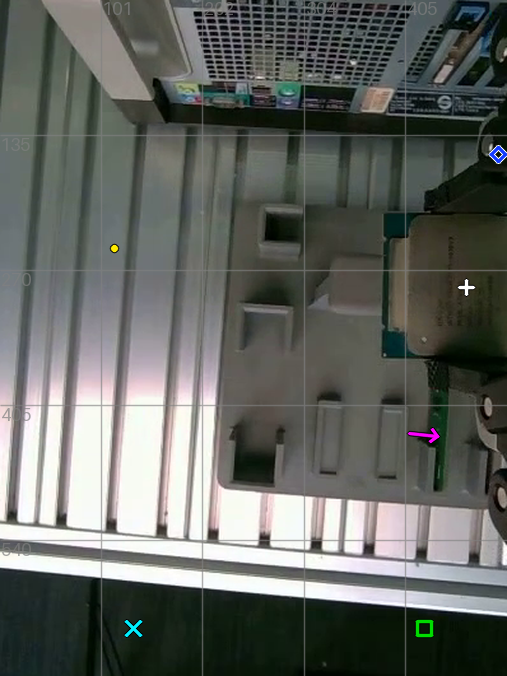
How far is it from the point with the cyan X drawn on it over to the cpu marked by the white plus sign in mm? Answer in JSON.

{"value_mm": 1386}

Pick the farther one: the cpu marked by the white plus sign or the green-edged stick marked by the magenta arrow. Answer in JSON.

{"value": "green-edged stick"}

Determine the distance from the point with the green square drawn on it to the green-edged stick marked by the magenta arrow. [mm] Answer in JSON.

{"value_mm": 1101}

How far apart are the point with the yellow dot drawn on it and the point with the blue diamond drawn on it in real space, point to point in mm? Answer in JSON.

{"value_mm": 330}

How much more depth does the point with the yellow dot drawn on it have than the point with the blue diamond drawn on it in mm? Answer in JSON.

{"value_mm": 287}

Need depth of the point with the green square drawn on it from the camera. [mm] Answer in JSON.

{"value_mm": 1226}

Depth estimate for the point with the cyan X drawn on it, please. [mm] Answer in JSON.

{"value_mm": 1269}

